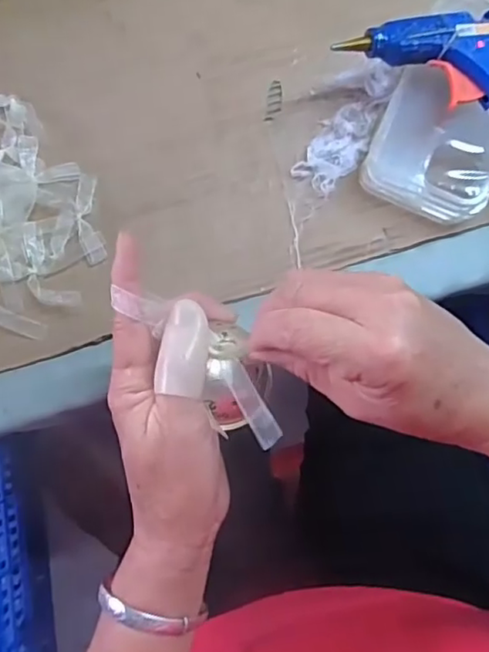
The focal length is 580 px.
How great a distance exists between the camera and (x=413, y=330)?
0.796 feet

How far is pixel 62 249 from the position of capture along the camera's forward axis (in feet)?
1.282

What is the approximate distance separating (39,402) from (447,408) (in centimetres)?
25.2

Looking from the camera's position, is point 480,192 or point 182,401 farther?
point 480,192

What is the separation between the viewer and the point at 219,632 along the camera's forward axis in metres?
0.430

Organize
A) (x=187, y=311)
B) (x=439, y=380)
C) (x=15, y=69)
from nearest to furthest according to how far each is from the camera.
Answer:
1. (x=439, y=380)
2. (x=187, y=311)
3. (x=15, y=69)

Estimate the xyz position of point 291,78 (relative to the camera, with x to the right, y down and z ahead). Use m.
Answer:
(0.036, -0.188, 0.425)

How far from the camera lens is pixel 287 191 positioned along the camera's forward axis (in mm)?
409

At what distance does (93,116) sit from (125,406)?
234 mm

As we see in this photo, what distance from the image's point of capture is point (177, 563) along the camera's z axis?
292 mm

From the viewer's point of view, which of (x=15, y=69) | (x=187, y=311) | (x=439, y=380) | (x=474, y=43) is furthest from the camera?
(x=15, y=69)

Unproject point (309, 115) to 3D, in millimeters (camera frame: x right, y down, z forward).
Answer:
(49, -157, 420)

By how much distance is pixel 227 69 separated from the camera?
0.424 metres

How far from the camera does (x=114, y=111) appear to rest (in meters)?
0.412

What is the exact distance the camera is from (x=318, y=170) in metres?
0.410

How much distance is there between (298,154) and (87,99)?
16.3 cm

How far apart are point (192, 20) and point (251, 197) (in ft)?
0.504

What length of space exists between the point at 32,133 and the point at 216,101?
0.138 m

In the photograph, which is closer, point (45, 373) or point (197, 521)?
point (197, 521)

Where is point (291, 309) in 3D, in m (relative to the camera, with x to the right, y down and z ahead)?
(0.020, -0.008, 0.256)

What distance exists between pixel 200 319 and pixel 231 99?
0.702ft

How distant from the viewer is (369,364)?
239 mm

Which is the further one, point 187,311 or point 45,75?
point 45,75
